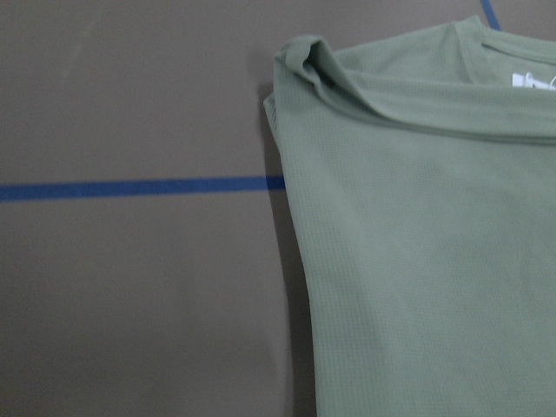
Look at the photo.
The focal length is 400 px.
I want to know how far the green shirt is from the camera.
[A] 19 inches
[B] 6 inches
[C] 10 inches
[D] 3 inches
C
